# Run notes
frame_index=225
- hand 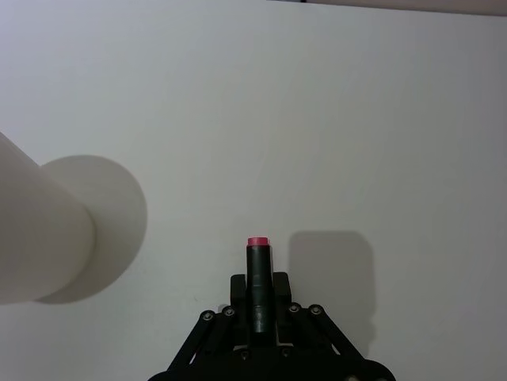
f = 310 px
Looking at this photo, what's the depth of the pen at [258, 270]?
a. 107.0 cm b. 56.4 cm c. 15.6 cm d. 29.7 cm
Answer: c. 15.6 cm
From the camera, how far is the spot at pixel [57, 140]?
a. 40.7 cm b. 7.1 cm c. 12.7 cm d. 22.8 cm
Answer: d. 22.8 cm
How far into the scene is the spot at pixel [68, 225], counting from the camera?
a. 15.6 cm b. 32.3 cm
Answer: a. 15.6 cm
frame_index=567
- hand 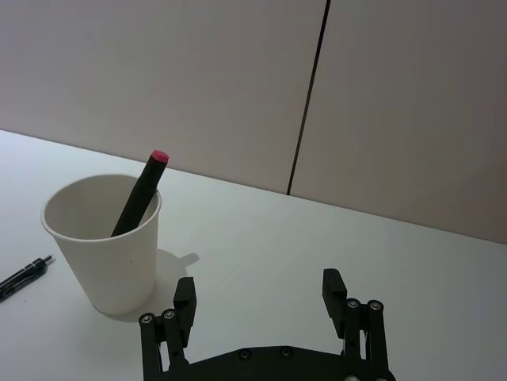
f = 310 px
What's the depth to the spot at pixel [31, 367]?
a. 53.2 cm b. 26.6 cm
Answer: b. 26.6 cm
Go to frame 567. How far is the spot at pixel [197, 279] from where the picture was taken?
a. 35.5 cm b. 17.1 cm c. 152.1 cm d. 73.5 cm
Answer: a. 35.5 cm
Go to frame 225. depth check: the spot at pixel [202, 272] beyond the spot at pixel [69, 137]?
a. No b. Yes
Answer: a. No
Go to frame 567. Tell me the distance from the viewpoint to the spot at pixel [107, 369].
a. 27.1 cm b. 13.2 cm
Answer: a. 27.1 cm
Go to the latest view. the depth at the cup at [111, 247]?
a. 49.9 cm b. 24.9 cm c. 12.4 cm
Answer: b. 24.9 cm
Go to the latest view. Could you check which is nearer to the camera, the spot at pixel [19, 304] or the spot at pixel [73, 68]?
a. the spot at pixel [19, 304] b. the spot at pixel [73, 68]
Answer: a. the spot at pixel [19, 304]
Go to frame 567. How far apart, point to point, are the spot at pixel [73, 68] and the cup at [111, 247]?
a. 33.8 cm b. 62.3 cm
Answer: a. 33.8 cm
